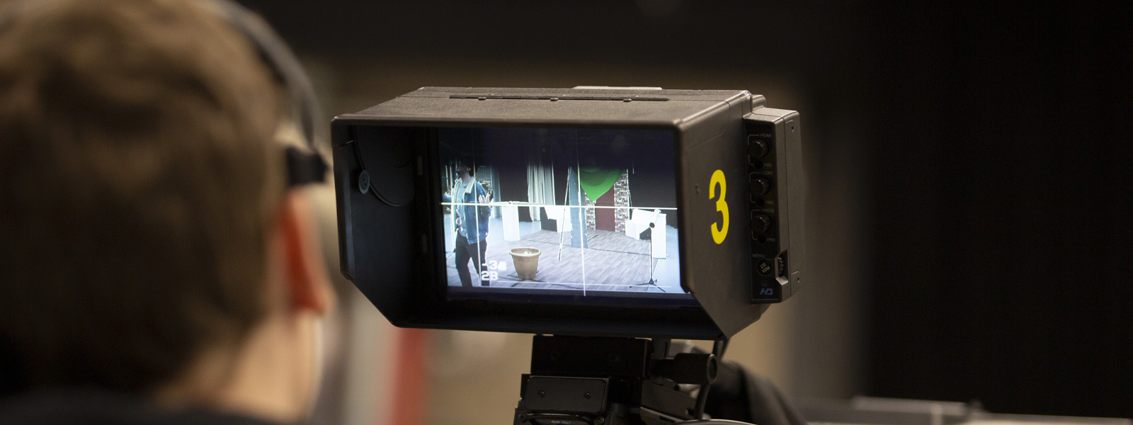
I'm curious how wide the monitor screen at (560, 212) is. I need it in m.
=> Somewhere near 0.152 m.
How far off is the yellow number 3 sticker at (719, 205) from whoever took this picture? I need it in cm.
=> 93.5 cm or so.
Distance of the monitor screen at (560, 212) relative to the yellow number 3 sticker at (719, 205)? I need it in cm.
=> About 11.3 cm apart.
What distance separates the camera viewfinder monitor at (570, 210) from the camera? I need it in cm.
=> Estimated at 99.0 cm.
